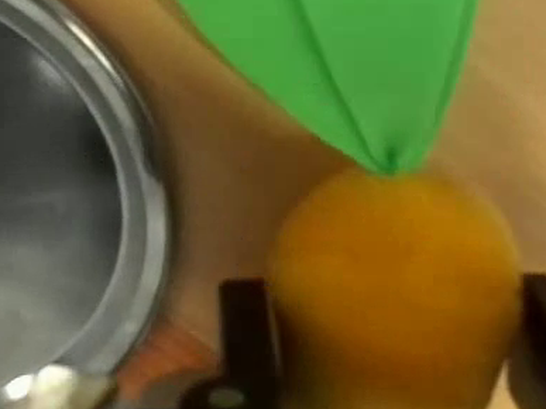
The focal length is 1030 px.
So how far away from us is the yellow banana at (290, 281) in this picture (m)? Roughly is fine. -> The camera can't see the yellow banana from here.
